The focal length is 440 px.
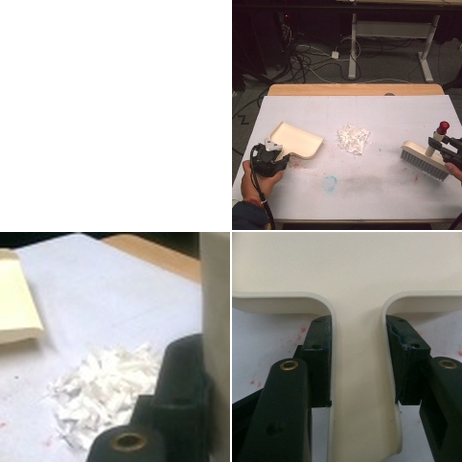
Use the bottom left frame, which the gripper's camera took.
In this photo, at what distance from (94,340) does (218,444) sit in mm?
386

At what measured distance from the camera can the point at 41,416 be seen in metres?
0.377

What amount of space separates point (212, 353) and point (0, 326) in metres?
0.419

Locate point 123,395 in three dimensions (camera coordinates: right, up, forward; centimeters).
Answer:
(0.8, -4.2, 38.7)

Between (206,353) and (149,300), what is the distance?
1.530 ft

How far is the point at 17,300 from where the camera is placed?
0.524 m

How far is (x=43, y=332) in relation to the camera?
1.486ft

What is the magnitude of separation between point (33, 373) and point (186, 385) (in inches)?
14.13

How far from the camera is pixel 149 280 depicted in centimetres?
59.5

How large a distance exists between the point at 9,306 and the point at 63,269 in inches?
5.52

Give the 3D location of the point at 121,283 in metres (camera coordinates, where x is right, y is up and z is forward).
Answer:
(0.011, 0.082, 0.589)

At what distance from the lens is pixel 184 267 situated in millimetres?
666

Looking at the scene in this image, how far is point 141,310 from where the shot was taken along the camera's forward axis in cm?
52.3

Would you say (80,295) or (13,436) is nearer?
(13,436)

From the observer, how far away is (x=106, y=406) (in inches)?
14.99

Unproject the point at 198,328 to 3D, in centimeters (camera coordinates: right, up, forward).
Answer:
(9.3, 2.0, 48.5)

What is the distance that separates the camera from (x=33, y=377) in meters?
0.424

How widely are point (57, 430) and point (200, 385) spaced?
29.2 centimetres

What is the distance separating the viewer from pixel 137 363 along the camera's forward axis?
42.4 centimetres
